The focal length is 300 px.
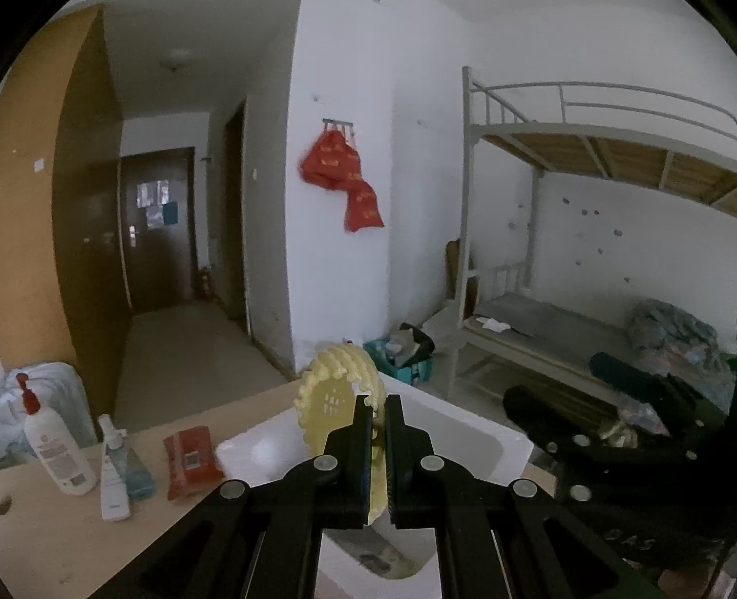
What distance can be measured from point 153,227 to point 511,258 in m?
3.772

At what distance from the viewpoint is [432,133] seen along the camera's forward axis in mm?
1903

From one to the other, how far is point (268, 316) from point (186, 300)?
7.274 ft

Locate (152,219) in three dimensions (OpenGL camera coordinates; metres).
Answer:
(-2.572, 1.015, -2.827)

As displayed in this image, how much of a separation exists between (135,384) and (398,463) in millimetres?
2343

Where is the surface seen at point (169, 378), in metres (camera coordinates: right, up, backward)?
(-1.425, -0.526, -1.744)

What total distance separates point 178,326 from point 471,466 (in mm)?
3176

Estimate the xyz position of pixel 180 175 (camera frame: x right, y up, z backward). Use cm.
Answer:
(-227.4, 155.4, -291.1)

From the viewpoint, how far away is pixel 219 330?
2551 mm

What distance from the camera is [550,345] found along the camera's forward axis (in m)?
1.260

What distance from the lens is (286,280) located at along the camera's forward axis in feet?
5.126

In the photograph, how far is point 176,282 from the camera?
3199 millimetres

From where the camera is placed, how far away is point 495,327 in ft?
4.709

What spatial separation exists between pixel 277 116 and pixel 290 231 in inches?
26.97

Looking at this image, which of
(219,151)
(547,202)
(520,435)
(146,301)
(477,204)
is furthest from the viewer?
(146,301)

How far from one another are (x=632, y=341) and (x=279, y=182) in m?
2.138

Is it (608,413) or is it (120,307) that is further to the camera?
(120,307)

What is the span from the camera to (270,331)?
1.901m

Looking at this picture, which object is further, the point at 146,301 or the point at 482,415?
the point at 146,301

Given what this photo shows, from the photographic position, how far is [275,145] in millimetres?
1447

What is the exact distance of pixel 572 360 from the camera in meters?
1.111

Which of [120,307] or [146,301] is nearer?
[120,307]

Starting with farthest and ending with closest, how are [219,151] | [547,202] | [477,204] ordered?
[219,151] > [477,204] > [547,202]
